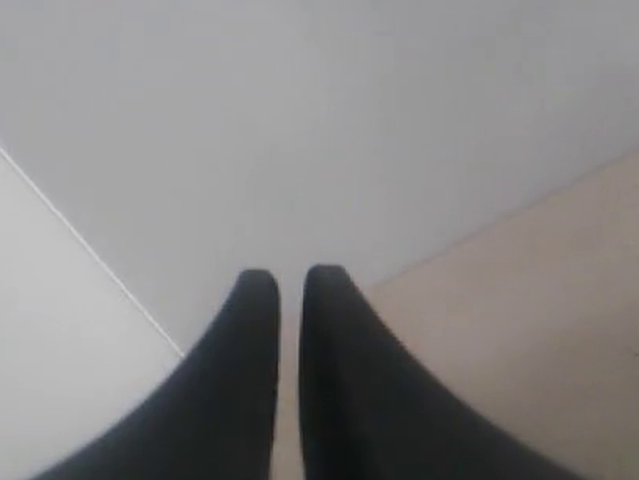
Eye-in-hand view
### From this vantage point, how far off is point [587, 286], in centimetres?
57.4 cm

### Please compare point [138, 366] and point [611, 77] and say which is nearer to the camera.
point [611, 77]

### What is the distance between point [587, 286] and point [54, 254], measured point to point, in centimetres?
47.0 cm

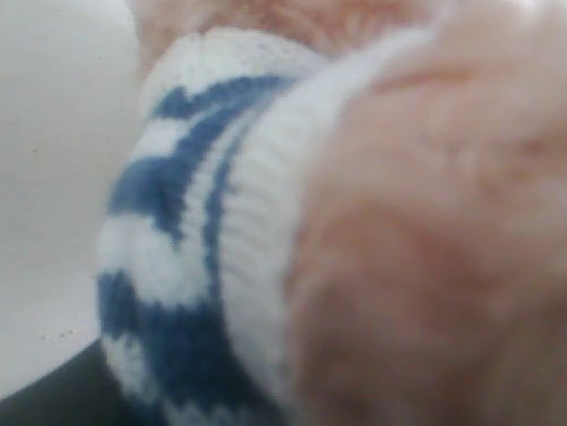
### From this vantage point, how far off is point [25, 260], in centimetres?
19.5 cm

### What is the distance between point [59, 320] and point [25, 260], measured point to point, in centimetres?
2.4 cm

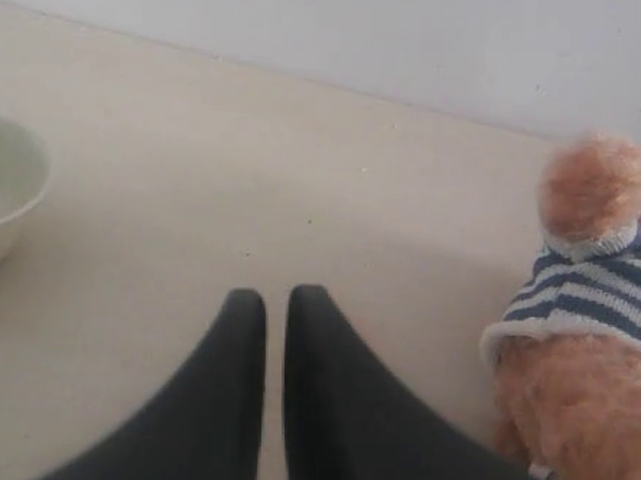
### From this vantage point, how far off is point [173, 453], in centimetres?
7.2 cm

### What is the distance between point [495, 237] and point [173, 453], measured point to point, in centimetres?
47.1 cm

